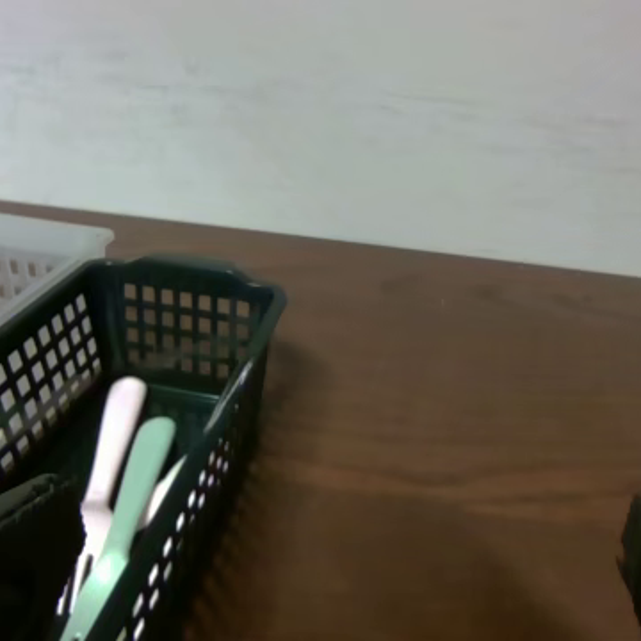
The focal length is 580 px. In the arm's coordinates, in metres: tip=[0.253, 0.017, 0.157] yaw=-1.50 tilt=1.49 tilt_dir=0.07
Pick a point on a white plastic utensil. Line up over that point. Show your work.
White plastic utensil: at (129, 389)
Going straight down, the gripper lands: below the image
Error right in the image: about -0.141 m
Error up in the image: about 0.242 m
Image right, in the arm's axes = (cos(yaw), sin(yaw)) = (cos(-1.50), sin(-1.50)) = (0.071, -0.997)
Image up, in the arm's axes = (-sin(yaw), cos(yaw)) = (0.997, 0.071)
Move = error right * image right + error up * image up = -0.141 * (0.071, -0.997) + 0.242 * (0.997, 0.071) = (0.231, 0.158) m
New position = tip + move = (0.253, 0.017) + (0.231, 0.158) = (0.484, 0.175) m
Length of the move = sqrt(0.231^2 + 0.158^2) = 0.280 m
Lined up before the move (within 0.02 m)? 0.280 >= 0.02, so no
